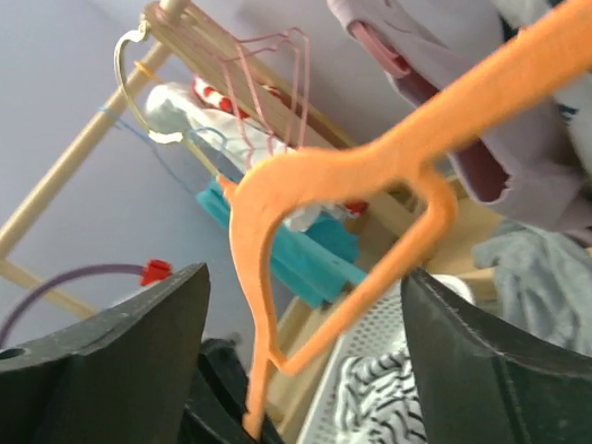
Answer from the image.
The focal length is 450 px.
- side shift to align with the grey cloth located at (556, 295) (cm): 26.7 to the right
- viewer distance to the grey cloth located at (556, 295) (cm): 48.7
